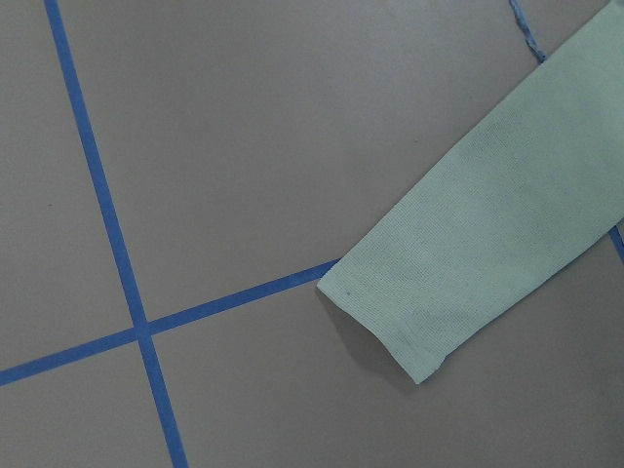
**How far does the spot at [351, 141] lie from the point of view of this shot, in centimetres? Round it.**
38

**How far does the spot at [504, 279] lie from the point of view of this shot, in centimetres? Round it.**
37

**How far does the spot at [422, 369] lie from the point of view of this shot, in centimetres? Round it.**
34

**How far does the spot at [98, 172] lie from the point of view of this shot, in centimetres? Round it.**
35

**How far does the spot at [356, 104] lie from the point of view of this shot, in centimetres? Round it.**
39

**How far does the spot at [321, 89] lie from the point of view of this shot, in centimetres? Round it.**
39

